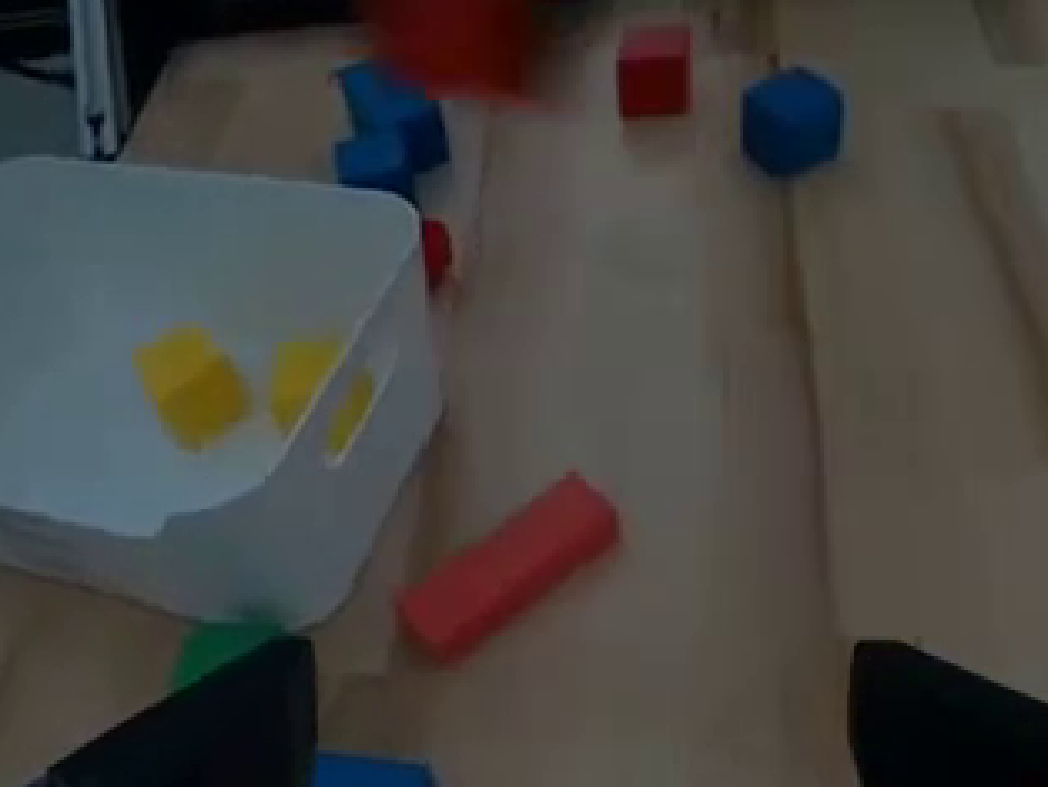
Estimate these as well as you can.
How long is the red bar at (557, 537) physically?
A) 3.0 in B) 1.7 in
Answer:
A
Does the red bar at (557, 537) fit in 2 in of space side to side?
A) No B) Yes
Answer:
B
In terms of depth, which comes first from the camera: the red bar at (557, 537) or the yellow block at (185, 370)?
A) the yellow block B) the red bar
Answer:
B
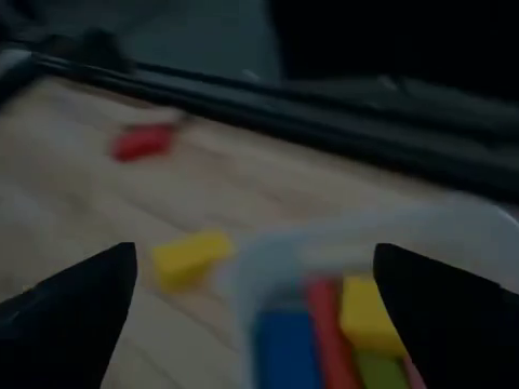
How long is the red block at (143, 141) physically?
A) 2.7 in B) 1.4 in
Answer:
A
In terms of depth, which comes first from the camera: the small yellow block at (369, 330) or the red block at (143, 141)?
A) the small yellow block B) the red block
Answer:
A
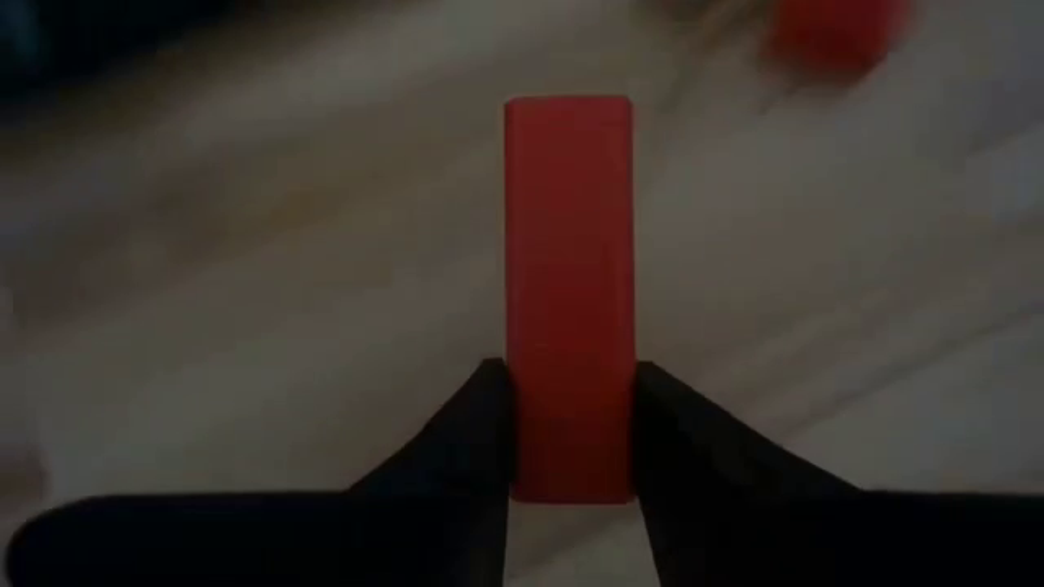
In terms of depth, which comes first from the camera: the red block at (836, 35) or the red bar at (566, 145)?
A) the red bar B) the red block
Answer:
A
